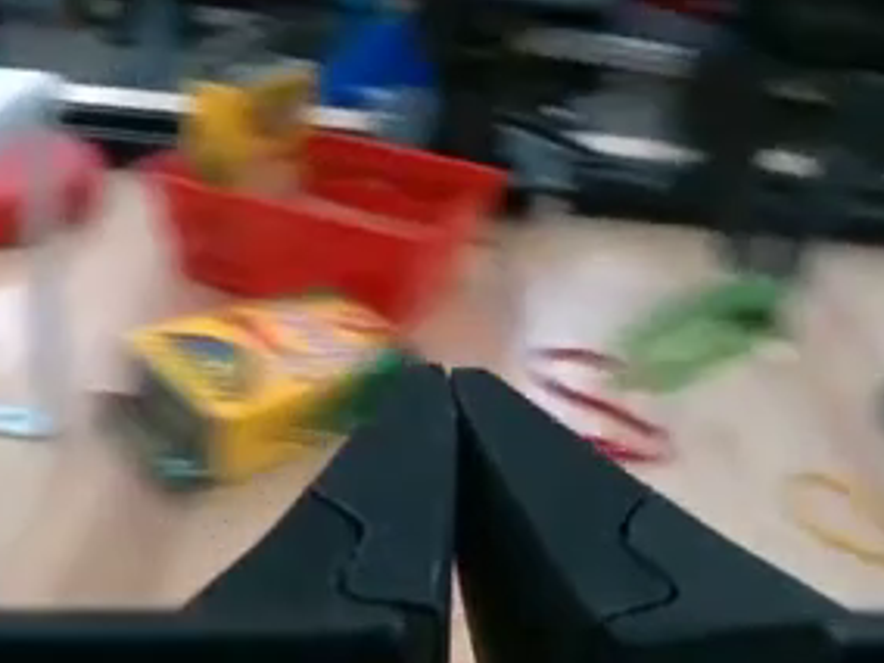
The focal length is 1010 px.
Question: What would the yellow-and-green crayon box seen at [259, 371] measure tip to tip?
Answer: around 11.0 centimeters

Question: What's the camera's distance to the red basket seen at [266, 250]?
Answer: It's 47.8 centimeters away.

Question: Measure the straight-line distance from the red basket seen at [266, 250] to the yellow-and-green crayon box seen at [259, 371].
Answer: Somewhere around 10.4 centimeters.

